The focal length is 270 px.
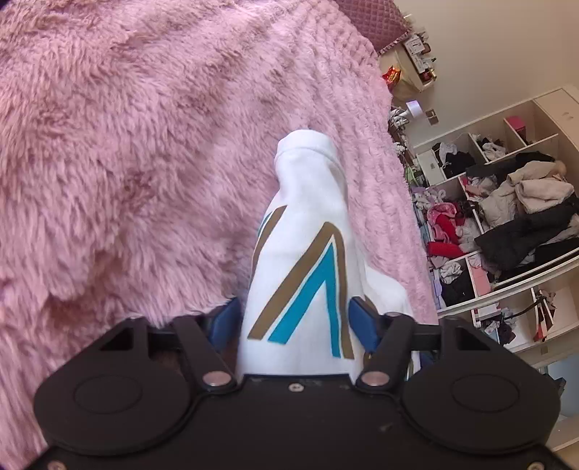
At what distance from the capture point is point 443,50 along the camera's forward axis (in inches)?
60.93

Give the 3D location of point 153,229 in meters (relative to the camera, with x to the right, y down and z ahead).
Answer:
(-0.069, -0.003, 0.116)

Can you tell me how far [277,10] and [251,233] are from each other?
21.38 inches

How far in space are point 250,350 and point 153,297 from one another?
0.049m

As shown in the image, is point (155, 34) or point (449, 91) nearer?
point (155, 34)

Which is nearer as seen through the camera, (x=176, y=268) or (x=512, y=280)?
(x=176, y=268)

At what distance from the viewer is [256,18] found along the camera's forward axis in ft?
0.950

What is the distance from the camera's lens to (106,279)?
0.296 feet

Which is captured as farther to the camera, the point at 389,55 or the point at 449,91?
the point at 449,91

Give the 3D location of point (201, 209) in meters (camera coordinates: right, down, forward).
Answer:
(-0.054, -0.015, 0.145)

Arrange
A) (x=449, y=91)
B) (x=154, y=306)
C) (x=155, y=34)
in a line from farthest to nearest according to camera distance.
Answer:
(x=449, y=91) > (x=155, y=34) > (x=154, y=306)

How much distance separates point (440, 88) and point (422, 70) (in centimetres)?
39.3

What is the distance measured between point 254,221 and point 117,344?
120 millimetres

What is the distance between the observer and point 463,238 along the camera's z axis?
5.965 feet

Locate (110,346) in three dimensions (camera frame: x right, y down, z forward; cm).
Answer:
(-6.0, 3.6, 6.7)

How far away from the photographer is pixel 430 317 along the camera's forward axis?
1.230ft

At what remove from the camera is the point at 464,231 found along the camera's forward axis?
6.051 feet

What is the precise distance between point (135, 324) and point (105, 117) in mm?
105

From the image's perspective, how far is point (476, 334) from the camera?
0.239 ft

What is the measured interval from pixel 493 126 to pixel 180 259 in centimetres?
301.3

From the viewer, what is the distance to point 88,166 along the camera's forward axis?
9.3 cm

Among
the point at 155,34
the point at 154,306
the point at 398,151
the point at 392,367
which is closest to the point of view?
the point at 392,367

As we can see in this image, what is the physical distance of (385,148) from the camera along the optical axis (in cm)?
70.5
